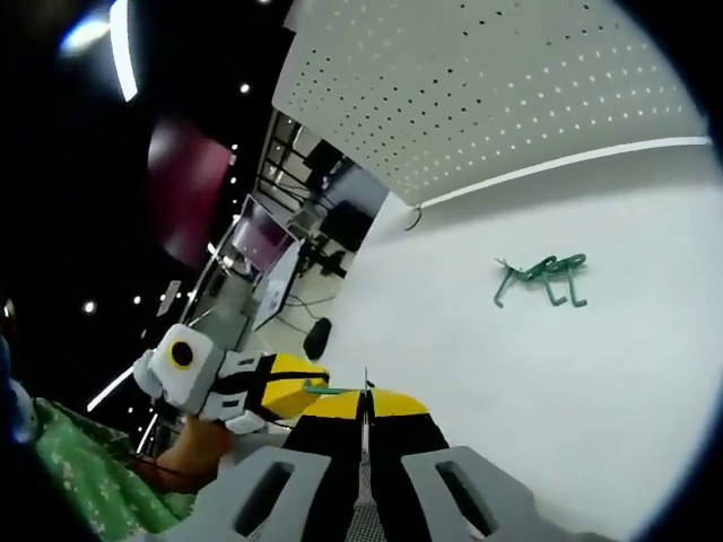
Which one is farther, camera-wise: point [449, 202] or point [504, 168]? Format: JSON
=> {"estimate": "point [449, 202]"}
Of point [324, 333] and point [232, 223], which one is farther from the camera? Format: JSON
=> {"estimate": "point [232, 223]"}
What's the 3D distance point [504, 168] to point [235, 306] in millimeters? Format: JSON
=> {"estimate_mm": 6511}
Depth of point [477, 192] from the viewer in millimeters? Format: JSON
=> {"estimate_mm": 339}
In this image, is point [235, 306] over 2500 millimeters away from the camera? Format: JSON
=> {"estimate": true}
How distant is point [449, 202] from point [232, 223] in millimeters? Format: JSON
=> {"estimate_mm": 6111}
